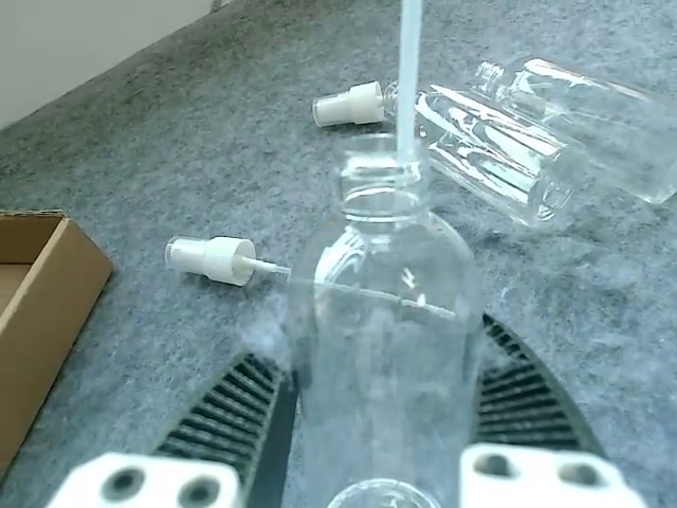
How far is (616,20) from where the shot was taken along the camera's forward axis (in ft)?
0.988

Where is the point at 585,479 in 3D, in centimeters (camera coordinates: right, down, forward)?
(3.9, 3.6, 7.5)

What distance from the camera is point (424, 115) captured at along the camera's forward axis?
0.244 meters

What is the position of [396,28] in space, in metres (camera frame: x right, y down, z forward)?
(0.043, -0.164, 0.351)

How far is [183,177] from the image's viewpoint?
302mm

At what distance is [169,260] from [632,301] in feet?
0.692

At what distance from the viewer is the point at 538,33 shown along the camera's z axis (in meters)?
0.310

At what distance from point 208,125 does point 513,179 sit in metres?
0.205

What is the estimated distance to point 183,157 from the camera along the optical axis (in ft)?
1.033

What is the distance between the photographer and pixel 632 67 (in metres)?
0.273

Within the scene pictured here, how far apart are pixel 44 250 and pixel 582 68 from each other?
12.08 inches

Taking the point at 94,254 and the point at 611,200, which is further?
the point at 94,254

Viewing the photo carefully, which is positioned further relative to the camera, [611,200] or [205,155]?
[205,155]

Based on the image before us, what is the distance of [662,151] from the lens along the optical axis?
23.3 centimetres

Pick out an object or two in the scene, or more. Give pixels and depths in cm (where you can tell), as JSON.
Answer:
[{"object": "clear open-necked bottle", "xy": [381, 318]}, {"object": "cardboard box", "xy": [42, 282], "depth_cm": 22.0}]

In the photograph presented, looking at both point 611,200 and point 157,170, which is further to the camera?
point 157,170

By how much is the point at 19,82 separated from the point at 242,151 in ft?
0.718

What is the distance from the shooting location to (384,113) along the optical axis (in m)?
0.282
